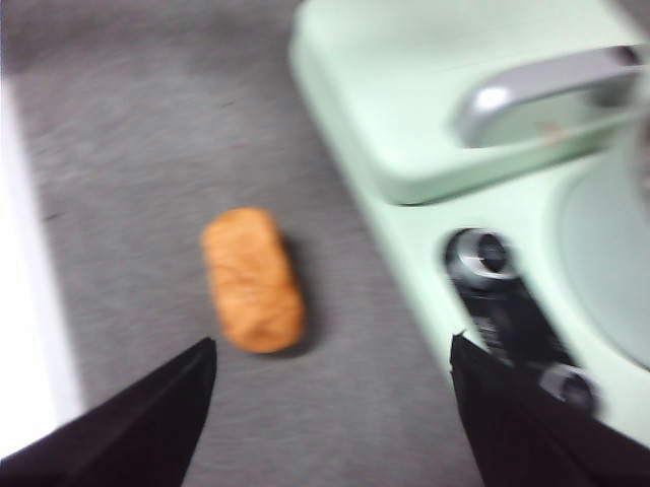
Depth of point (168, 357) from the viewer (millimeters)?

291 millimeters

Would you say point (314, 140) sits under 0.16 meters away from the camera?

No

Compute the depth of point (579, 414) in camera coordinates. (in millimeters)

82 millimeters

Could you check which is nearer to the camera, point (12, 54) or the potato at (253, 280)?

The potato at (253, 280)

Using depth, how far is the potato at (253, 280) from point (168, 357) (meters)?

0.079 meters

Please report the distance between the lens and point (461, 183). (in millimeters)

290 millimeters

